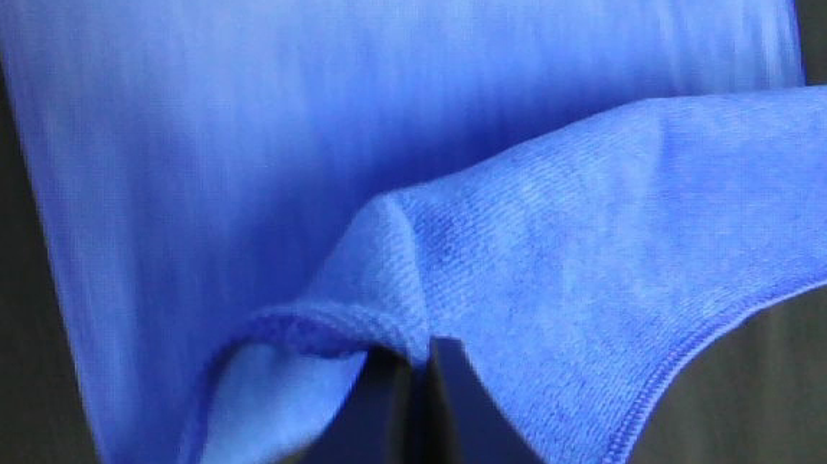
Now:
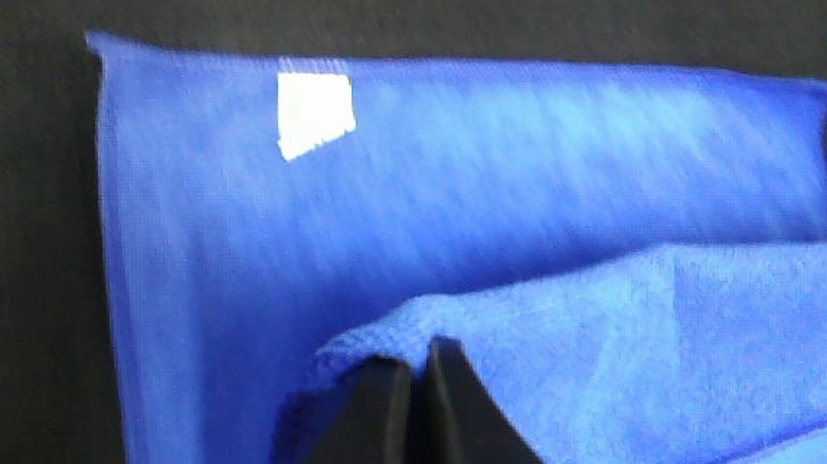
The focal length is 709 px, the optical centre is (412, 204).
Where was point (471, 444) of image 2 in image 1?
on the gripper
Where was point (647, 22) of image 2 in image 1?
out of view
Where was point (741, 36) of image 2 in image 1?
out of view
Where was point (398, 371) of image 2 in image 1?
on the gripper
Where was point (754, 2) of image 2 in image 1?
out of view
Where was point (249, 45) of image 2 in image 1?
out of view
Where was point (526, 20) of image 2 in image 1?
out of view
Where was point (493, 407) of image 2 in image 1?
on the gripper
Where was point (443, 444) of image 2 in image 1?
on the gripper
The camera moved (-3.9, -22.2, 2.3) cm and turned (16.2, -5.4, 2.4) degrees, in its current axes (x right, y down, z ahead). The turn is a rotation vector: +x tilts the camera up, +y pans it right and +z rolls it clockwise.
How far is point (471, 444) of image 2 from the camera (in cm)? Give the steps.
Same point in image 1: it moves with the camera, so can't triangulate
Depth ≈ 8.4 cm
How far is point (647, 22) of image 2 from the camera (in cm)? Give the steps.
Same point in image 1: out of view, so can't triangulate
Depth ≈ 34.9 cm
